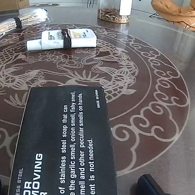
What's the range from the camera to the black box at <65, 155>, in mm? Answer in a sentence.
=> The black box at <65, 155> sits 96 millimeters from the camera.
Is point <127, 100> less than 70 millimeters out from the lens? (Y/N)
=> N.
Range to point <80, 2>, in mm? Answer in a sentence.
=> Seen from the camera, point <80, 2> lies at a depth of 2469 millimeters.
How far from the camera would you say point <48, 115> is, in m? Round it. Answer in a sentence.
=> The distance between the lens and point <48, 115> is 0.12 meters.
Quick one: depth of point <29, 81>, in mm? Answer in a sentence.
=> From the lens, point <29, 81> is about 188 millimeters away.
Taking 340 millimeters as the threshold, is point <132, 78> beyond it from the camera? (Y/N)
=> N.
